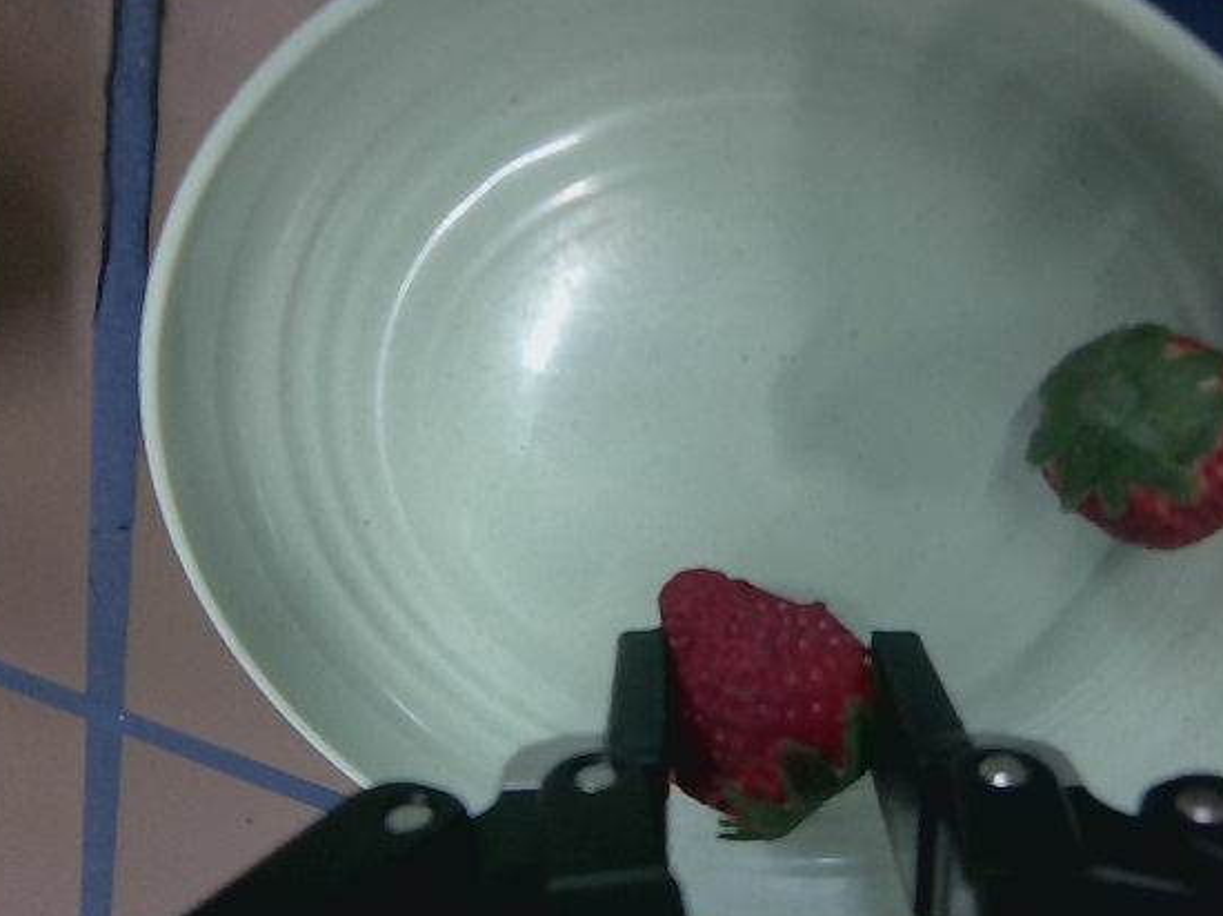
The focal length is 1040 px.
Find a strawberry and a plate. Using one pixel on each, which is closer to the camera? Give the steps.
Strawberry: pixel (772, 674), depth ≈ 13.8 cm
Plate: pixel (632, 245), depth ≈ 16.3 cm
Depths: 13.8 < 16.3
Answer: strawberry
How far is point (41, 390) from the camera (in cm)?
20.8
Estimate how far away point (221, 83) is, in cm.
16.7
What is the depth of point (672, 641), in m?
0.146
